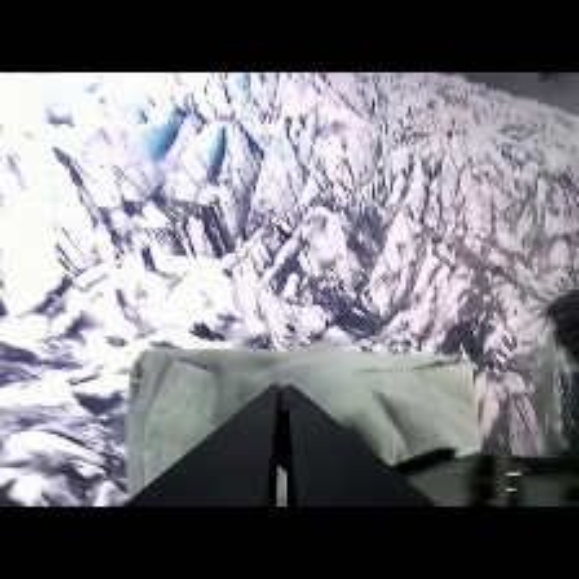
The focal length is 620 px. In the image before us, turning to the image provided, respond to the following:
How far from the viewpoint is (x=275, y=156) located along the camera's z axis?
0.55m

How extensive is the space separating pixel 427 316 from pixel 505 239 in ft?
0.55

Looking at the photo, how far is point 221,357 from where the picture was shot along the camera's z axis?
0.51m

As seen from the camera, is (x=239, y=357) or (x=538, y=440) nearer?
(x=239, y=357)

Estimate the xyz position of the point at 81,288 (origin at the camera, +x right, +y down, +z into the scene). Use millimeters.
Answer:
(-136, -9, 447)

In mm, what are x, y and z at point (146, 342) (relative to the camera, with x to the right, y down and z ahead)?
(-95, 32, 471)

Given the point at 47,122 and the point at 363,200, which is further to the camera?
the point at 363,200

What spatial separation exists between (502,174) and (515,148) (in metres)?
0.04

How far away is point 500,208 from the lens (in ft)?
2.39

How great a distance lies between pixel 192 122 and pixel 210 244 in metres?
0.10

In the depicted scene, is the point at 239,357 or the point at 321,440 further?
the point at 239,357

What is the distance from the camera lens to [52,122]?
1.452 feet

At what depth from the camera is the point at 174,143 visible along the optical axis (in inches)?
19.58

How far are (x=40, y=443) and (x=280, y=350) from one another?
403 mm

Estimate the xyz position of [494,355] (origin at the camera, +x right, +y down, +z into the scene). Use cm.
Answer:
(25.4, 6.3, 70.3)

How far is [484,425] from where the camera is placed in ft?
2.25

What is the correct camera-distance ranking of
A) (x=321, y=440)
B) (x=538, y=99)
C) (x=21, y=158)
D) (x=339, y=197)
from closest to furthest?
1. (x=321, y=440)
2. (x=21, y=158)
3. (x=339, y=197)
4. (x=538, y=99)

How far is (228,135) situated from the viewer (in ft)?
1.73

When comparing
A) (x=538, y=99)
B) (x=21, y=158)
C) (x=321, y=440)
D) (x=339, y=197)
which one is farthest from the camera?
(x=538, y=99)

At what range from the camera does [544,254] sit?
0.77 meters

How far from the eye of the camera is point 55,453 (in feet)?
1.39

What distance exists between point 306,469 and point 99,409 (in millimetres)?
354

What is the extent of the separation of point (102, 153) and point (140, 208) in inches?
1.91
